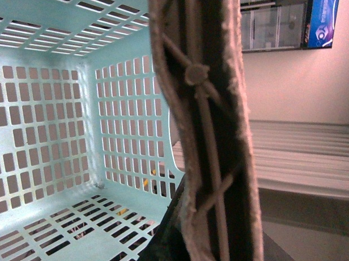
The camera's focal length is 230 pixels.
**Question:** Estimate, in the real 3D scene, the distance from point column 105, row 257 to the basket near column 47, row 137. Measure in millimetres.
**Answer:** 171

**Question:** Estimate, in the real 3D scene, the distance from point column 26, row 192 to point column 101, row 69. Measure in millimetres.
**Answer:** 186

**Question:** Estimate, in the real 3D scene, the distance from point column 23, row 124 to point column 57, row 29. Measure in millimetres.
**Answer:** 126

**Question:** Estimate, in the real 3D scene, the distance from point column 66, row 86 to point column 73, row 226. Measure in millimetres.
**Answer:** 185

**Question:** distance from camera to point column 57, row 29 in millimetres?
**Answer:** 223

